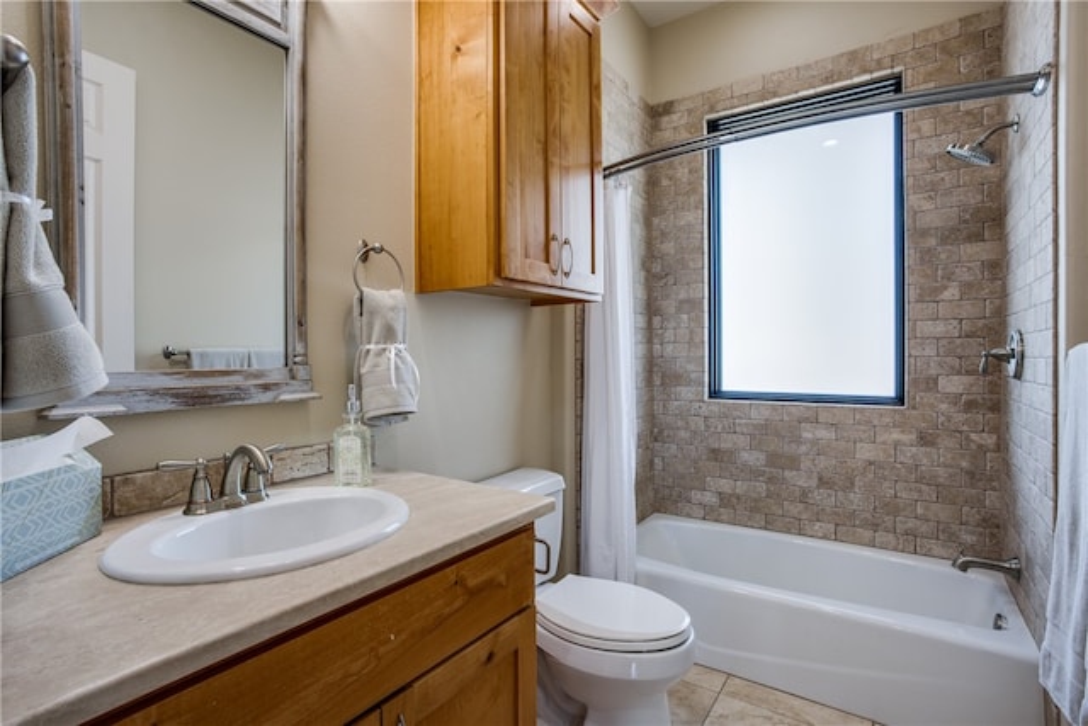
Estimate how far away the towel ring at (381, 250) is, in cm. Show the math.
Edge pixels: (352, 271), (403, 271)
Actual span ~ 13.9 cm
Span in pixels = 403 - 352 = 51 px
Focal length ~ 520 px
Depth = focal length * actual span / span in pixels = 520 * 13.9 / 51 = 141.7 cm
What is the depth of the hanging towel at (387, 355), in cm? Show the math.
Edge pixels: (371, 288), (394, 422)
Actual span ~ 35.0 cm
Span in pixels = sqrt((394 - 371)**2 + (422 - 288)**2) = 136 px
Depth = focal length * actual span / span in pixels = 520 * 35.0 / 136 = 133.8 cm
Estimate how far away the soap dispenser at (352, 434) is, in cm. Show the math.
Edge pixels: (350, 383), (353, 486)
Actual span ~ 24.1 cm
Span in pixels = sqrt((353 - 350)**2 + (486 - 383)**2) = 103 px
Depth = focal length * actual span / span in pixels = 520 * 24.1 / 103 = 121.7 cm
